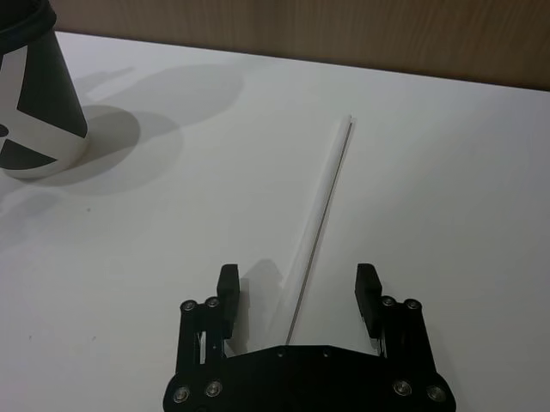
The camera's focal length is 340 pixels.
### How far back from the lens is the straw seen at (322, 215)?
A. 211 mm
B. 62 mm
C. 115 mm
A. 211 mm

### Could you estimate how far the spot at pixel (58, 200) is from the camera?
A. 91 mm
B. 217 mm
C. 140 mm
B. 217 mm

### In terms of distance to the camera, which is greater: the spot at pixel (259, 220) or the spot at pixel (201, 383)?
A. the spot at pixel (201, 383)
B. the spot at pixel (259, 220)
B. the spot at pixel (259, 220)

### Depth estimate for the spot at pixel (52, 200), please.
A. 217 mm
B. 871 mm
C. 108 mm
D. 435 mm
A. 217 mm

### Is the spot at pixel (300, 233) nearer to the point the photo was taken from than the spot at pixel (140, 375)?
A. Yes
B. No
B. No

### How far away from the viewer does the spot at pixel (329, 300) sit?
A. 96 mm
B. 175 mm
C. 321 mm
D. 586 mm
B. 175 mm

